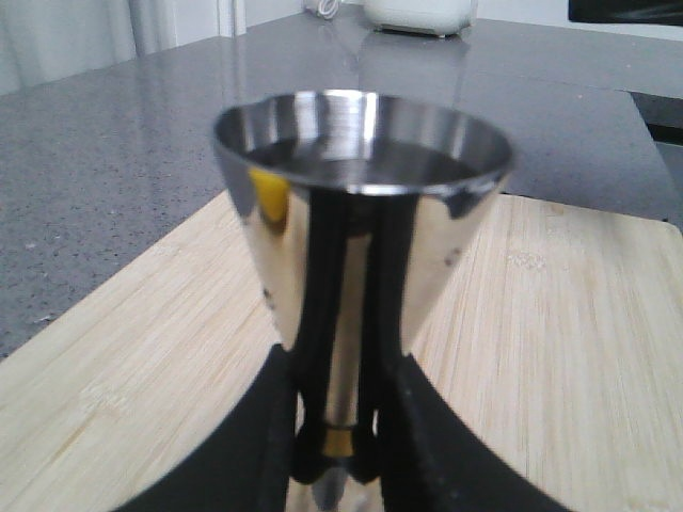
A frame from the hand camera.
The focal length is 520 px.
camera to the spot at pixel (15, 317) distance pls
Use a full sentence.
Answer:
The z-distance from the camera to the spot at pixel (15, 317) is 24.7 cm.
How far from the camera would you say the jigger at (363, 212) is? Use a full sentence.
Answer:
From the viewpoint of this photo, the jigger at (363, 212) is 6.3 cm away.
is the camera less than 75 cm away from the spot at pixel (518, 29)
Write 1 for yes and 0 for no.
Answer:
0
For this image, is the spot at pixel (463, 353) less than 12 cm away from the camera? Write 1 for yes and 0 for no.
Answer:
0
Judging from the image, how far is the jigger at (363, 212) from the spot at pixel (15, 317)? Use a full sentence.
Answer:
The estimated distance from the spot at pixel (15, 317) to the jigger at (363, 212) is 24.4 cm.
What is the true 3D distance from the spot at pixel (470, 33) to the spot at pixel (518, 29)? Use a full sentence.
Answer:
The straight-line distance between the spot at pixel (470, 33) and the spot at pixel (518, 29) is 15.9 cm.
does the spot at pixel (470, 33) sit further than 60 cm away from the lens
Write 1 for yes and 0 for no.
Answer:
1
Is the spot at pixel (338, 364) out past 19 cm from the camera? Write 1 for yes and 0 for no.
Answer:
0
